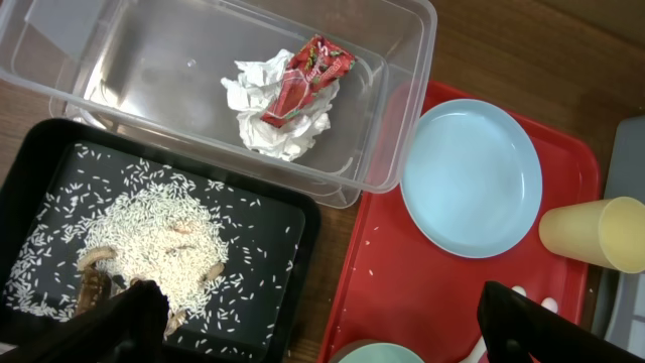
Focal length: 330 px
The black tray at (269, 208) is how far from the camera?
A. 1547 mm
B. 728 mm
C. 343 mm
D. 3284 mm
C

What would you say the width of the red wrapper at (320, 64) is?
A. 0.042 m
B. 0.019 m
A

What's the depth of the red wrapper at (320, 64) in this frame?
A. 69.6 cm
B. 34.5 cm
B

